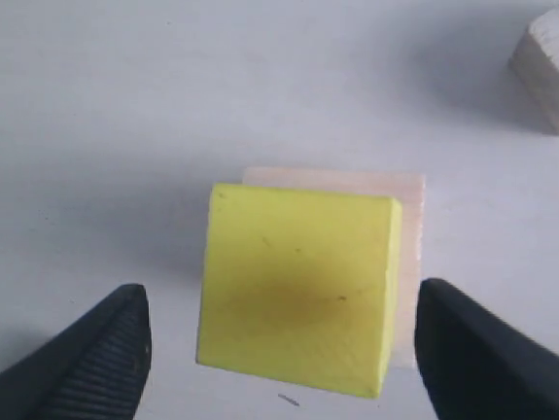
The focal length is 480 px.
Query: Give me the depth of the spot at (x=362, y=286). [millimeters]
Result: 146 millimeters.
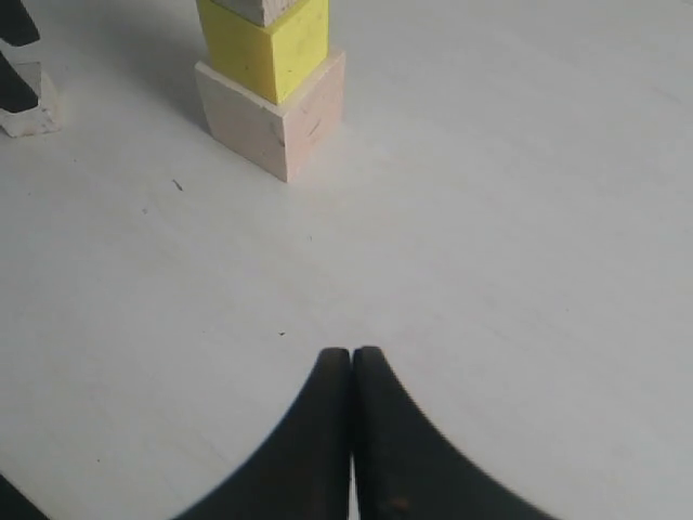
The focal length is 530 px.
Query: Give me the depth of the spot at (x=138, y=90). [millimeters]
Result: 469 millimeters.
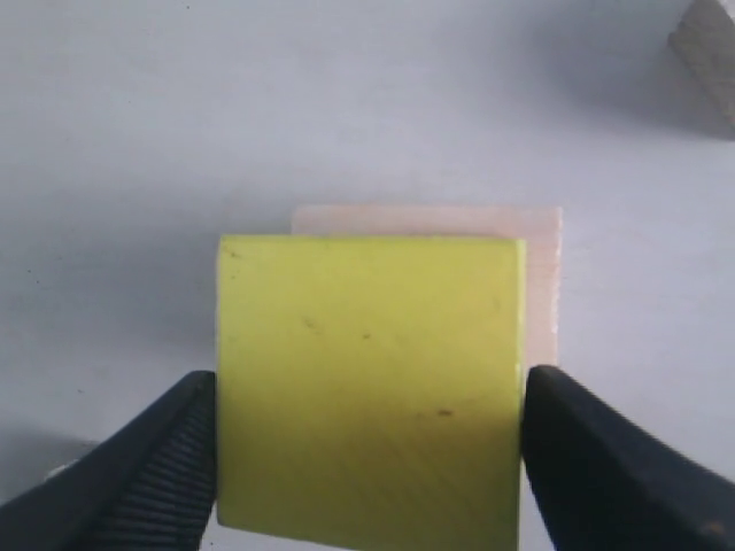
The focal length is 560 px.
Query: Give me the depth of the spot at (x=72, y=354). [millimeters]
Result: 303 millimeters.
